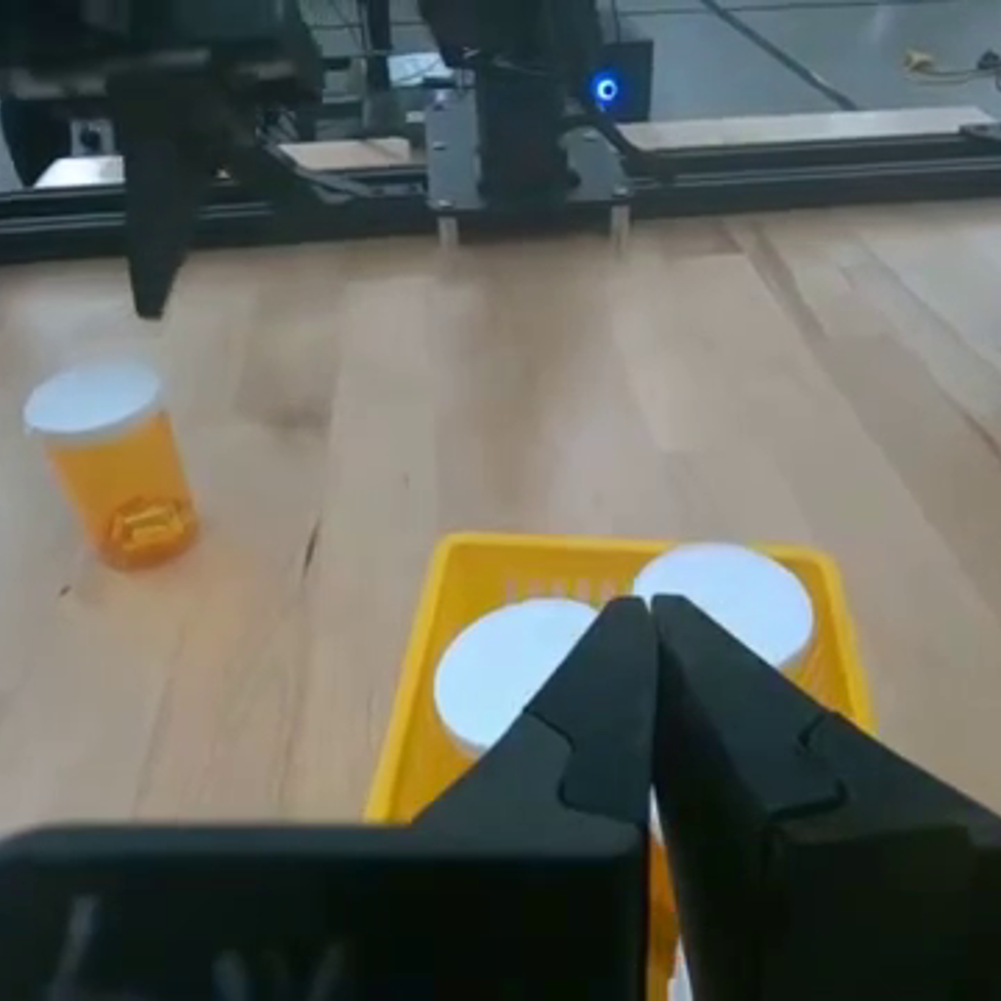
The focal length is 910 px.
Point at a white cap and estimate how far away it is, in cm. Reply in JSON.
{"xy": [95, 401], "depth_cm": 30.0}
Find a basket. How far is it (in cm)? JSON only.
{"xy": [496, 571], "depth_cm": 26.5}
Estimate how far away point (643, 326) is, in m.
0.47
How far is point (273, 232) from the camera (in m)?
0.56
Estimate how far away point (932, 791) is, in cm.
6.3
